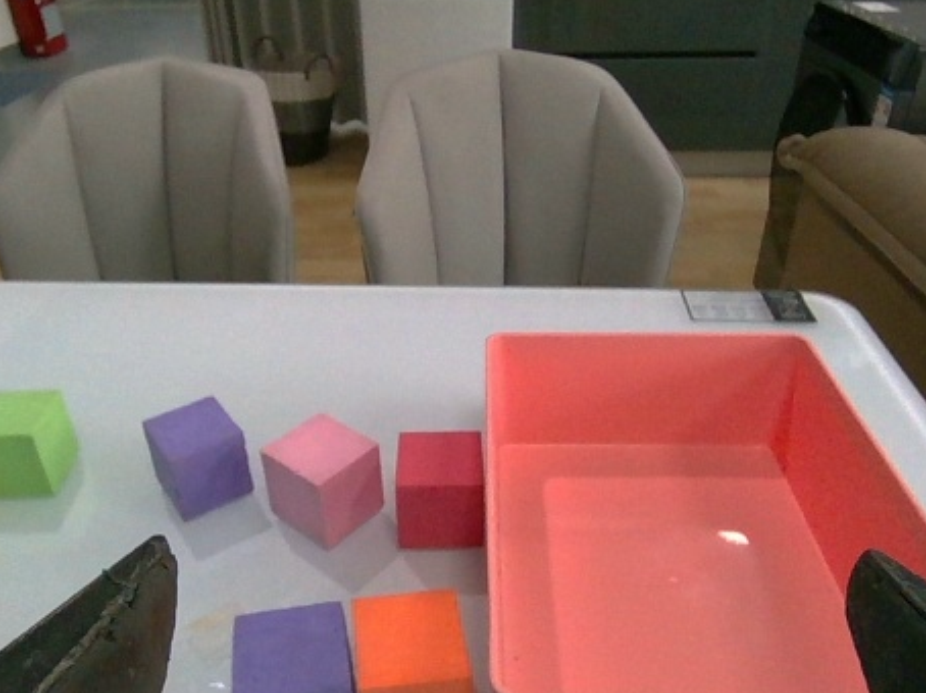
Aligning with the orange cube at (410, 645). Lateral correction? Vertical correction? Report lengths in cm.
2.7 cm left; 26.3 cm down.

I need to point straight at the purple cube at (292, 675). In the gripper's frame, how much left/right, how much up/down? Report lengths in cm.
8.8 cm left; 26.7 cm down.

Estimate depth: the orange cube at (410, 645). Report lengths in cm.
43.0 cm.

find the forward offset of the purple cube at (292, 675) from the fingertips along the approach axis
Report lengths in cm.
21.2 cm.

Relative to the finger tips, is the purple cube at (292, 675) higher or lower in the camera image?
Lower.

